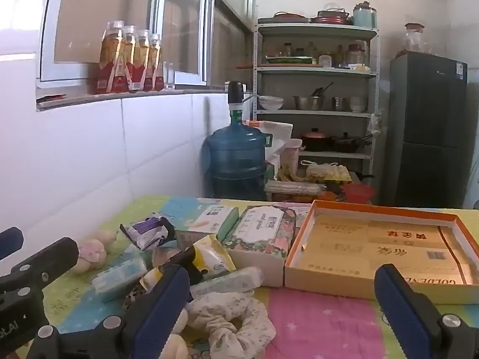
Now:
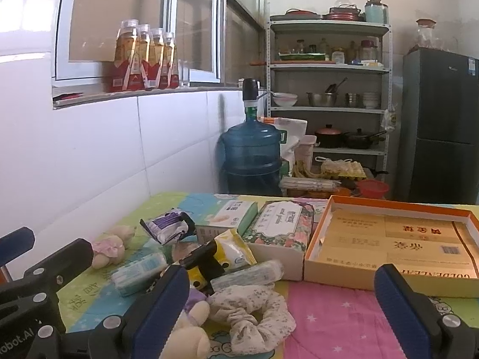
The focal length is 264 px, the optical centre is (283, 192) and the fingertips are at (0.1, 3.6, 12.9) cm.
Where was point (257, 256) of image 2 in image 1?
[236, 263]
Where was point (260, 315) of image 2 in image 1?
[240, 322]
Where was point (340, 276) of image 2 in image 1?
[322, 282]
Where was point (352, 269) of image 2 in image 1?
[334, 275]
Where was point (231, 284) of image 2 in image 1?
[209, 291]
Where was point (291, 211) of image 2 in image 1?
[272, 216]
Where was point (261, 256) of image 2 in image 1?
[241, 262]
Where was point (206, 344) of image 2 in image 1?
[184, 352]
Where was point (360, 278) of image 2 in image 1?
[343, 285]
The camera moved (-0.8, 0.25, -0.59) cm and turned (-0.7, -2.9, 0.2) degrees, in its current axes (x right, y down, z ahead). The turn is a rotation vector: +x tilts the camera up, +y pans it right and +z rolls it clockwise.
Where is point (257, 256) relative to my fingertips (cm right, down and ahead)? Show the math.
Same point in image 1: (236, 263)
Lens distortion: small
With the camera's turn undone = (236, 263) rotated by (0.7, 2.9, -0.2) degrees = (250, 259)
Parallax in x = 250 - 257 = -7 px, too small to triangulate
Depth ≈ 32.8 cm
Right of the camera ≈ -3.3 cm
Down from the camera ≈ 8.2 cm
Offset = (right, down, depth) - fingertips = (-3.3, 8.2, 32.8) - (0.1, 3.6, 12.9) = (-3.4, 4.6, 19.9) cm
Between the fingers? no
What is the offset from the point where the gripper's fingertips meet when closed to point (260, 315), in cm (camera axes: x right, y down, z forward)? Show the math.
Same point in image 1: (240, 322)
Lens distortion: too large to triangulate
Depth ≈ 27.0 cm
Right of the camera ≈ -2.5 cm
Down from the camera ≈ 13.7 cm
Offset = (right, down, depth) - fingertips = (-2.5, 13.7, 27.0) - (0.1, 3.6, 12.9) = (-2.6, 10.1, 14.1) cm
Between the fingers? no
